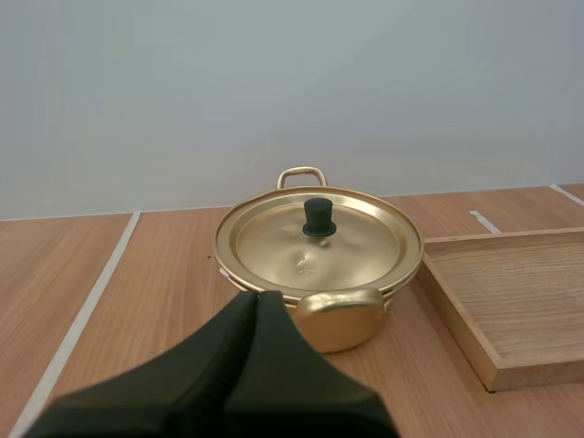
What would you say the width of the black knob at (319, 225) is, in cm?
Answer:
2.1 centimeters
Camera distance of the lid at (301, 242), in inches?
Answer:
11.3 inches
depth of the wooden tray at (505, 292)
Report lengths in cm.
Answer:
32.8 centimeters
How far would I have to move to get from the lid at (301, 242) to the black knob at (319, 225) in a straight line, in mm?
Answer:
20 millimeters
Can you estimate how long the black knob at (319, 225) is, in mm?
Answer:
32 millimeters
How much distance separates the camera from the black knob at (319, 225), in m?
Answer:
0.290 meters
